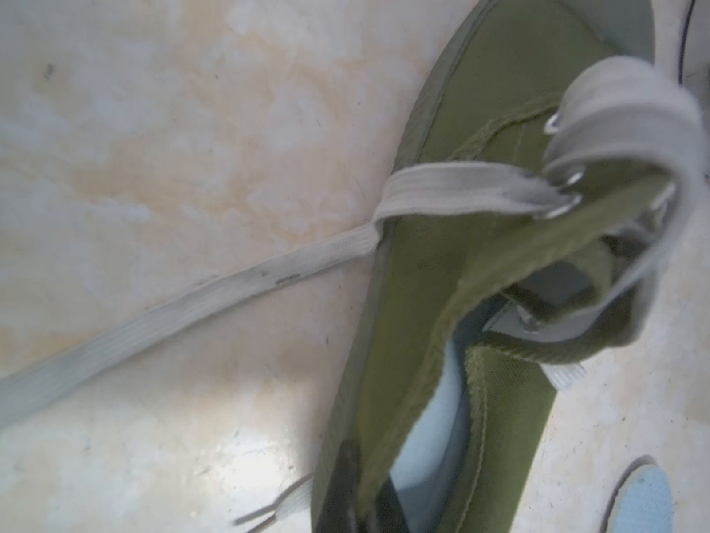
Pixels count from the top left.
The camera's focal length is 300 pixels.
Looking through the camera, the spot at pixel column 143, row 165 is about 10 cm away.
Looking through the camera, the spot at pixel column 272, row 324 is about 12 cm away.
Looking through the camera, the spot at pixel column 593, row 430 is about 19 cm away.
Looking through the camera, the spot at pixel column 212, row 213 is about 11 cm away.
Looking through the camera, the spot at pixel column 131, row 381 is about 10 cm away.
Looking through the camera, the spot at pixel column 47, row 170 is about 9 cm away.
